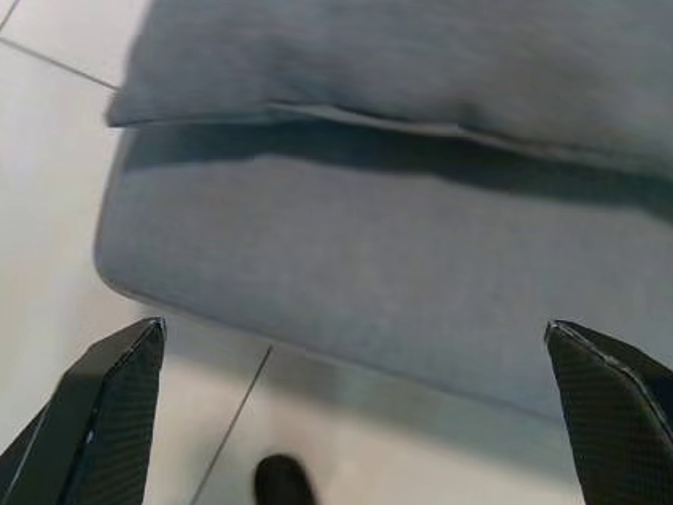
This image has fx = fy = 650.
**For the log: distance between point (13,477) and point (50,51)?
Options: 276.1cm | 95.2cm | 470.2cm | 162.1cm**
95.2cm

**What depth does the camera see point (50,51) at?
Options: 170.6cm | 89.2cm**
89.2cm

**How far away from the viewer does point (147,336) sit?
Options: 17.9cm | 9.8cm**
9.8cm

